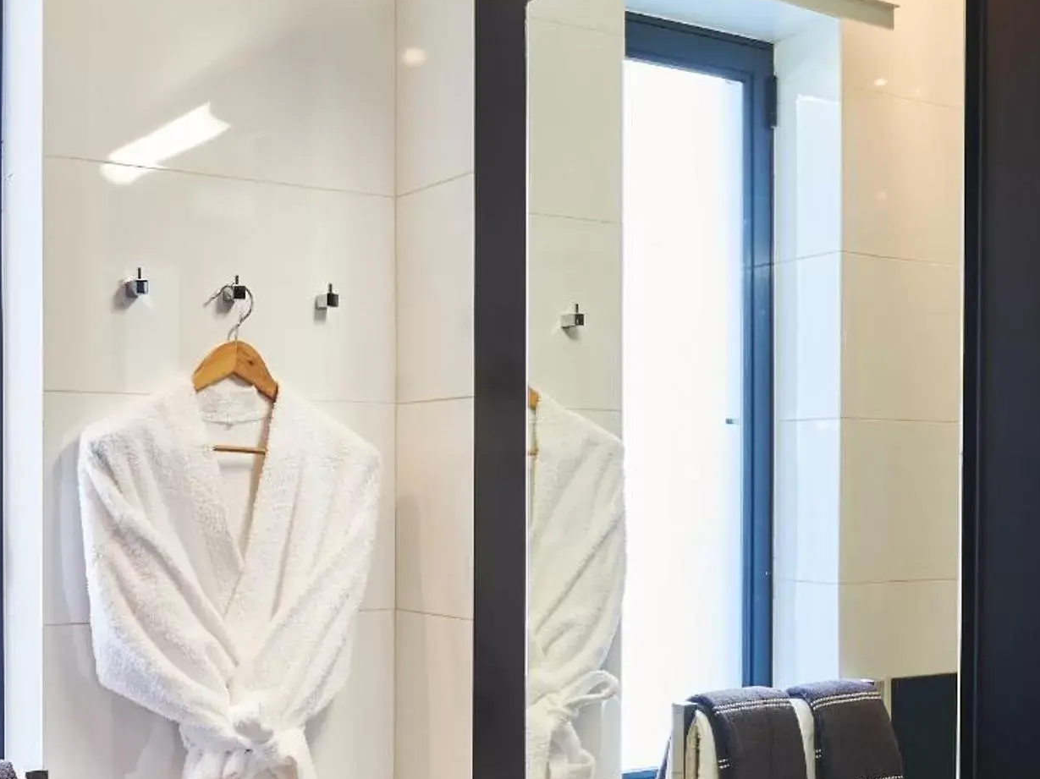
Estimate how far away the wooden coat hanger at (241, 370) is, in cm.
179.9
